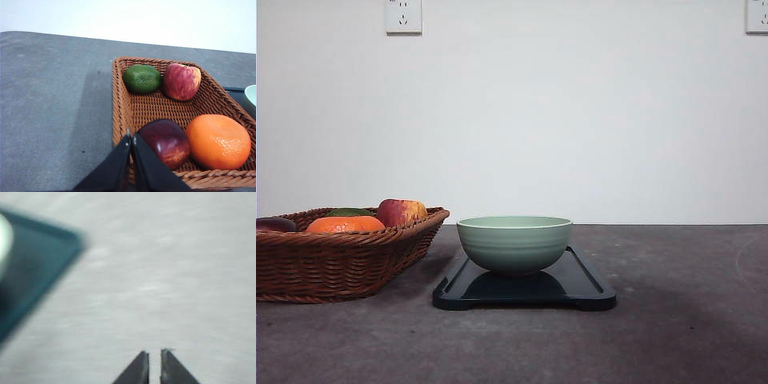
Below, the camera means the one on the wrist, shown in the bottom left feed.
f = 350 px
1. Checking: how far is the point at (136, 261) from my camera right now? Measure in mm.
422
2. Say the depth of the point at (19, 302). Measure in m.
0.352
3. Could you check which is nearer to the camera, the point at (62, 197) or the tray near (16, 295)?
tray near (16, 295)
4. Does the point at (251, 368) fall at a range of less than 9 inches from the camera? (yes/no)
No
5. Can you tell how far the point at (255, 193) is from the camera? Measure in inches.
23.0
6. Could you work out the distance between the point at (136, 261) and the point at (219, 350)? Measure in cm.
14.8
